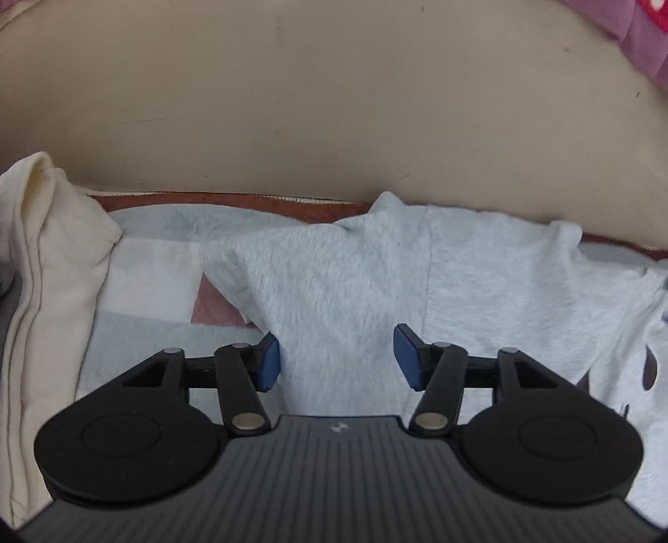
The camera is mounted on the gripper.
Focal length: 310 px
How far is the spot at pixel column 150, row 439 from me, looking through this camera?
Its depth is about 2.0 inches.
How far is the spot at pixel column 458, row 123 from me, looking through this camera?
Its depth is about 7.6 inches.
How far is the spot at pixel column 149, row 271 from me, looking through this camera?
Its depth is about 7.8 inches.
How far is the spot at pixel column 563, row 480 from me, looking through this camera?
Its depth is about 1.4 inches.
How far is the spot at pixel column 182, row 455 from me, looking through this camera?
Its depth is about 1.9 inches.
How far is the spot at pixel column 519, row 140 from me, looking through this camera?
Its depth is about 7.6 inches.
